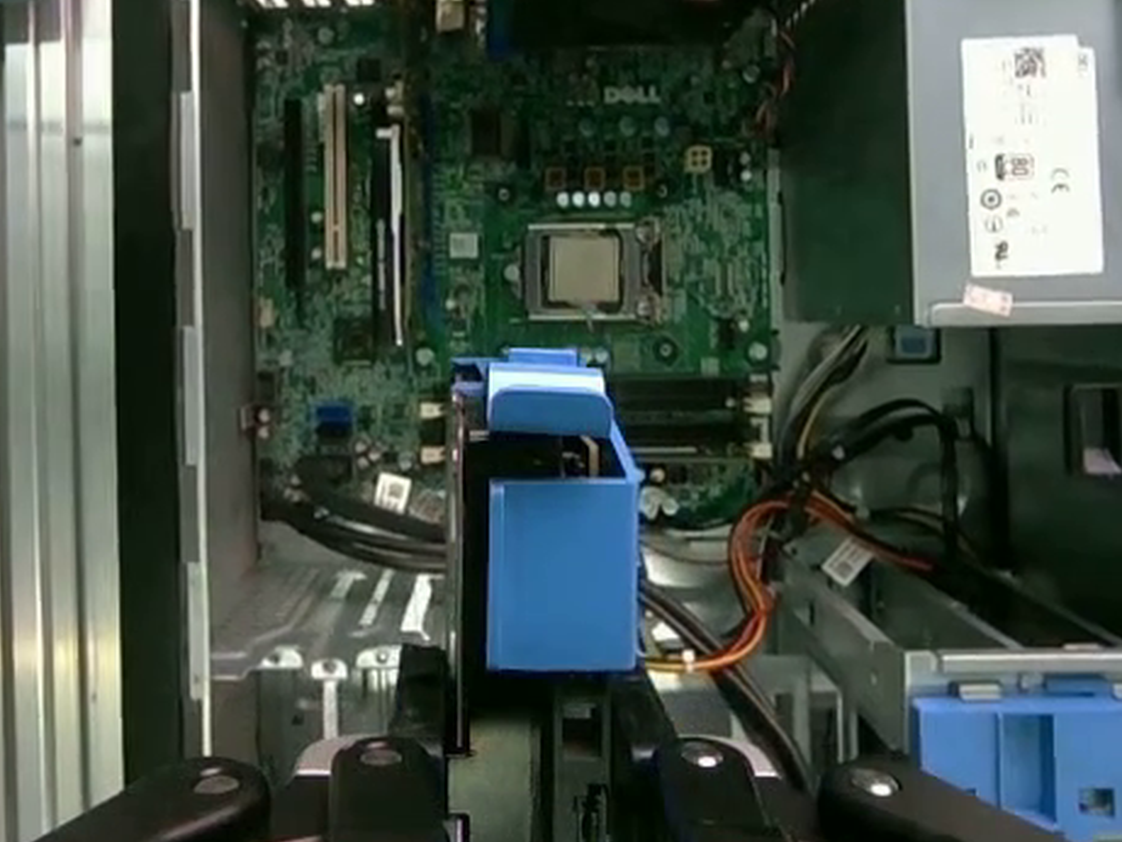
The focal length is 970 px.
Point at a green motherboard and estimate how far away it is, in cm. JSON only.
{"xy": [461, 198], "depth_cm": 45.7}
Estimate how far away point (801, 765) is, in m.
0.344
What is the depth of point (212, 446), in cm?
40.6
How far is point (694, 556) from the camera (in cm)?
44.6
